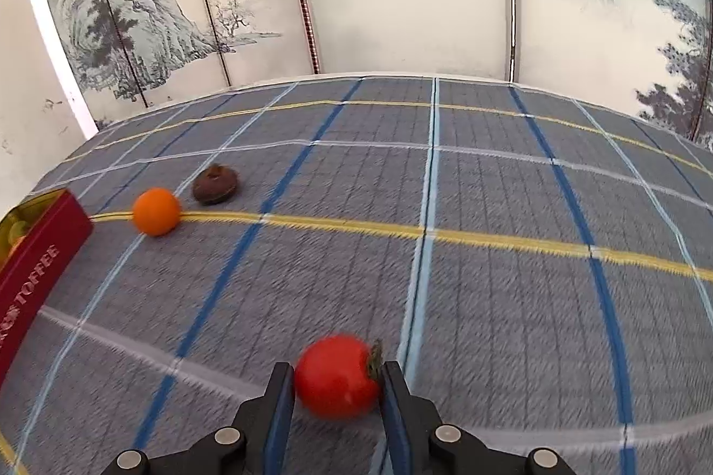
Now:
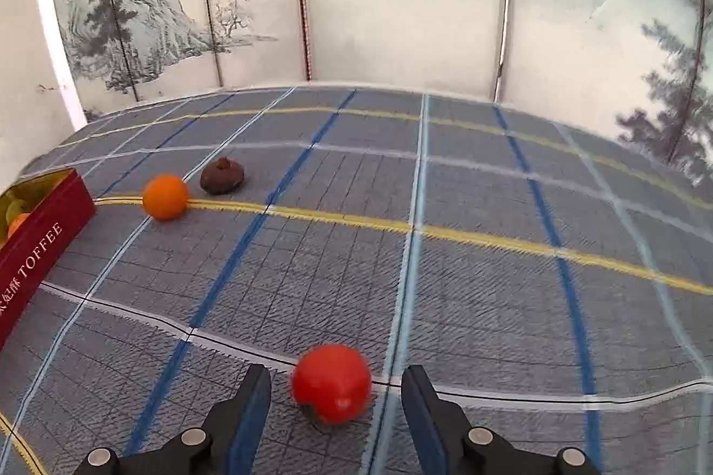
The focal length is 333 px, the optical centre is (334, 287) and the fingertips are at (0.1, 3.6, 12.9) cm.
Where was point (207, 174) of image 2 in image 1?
[199, 183]
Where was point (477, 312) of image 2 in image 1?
[498, 333]
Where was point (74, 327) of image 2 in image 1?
[68, 357]
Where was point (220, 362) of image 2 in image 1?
[204, 398]
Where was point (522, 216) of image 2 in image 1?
[547, 210]
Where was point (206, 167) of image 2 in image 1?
[199, 176]
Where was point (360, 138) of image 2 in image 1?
[364, 131]
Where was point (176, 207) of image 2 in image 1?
[166, 221]
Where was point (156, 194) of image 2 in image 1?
[145, 209]
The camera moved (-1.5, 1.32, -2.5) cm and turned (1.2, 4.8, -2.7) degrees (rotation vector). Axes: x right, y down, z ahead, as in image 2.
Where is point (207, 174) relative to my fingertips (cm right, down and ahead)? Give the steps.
In image 1: (199, 183)
Lens distortion: large, but it has little effect on this depth
With the camera's turn undone = (199, 183) rotated by (-1.2, -4.8, 2.7) degrees = (171, 180)
Parallax in x = 171 - 207 = -36 px
Pixels from centre = 171 - 334 = -163 px
Depth = (focal length × move right - pixels from centre × move ahead) / parallax = (333 × (-1.5) - (-163) × (-2.5)) / (-36) = (-499.5 - 407.5) / (-36) = -907 / (-36) = 25.2 cm
Right of the camera ≈ -10.5 cm
Down from the camera ≈ -9.5 cm
From the fingertips = (right, down, depth) - fingertips = (-10.5, -9.5, 25.2) - (0.1, 3.6, 12.9) = (-10.6, -13.1, 12.3) cm
Is that point where the fingertips would close? no
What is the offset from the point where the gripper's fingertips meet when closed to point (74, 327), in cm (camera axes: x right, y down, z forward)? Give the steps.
In image 1: (68, 357)
Lens distortion: too large to triangulate
Depth by eye ≈ 17.0 cm
Right of the camera ≈ -17.2 cm
Down from the camera ≈ 2.6 cm
From the fingertips = (right, down, depth) - fingertips = (-17.2, 2.6, 17.0) - (0.1, 3.6, 12.9) = (-17.3, -1.0, 4.1) cm
Is that point where the fingertips would close? no
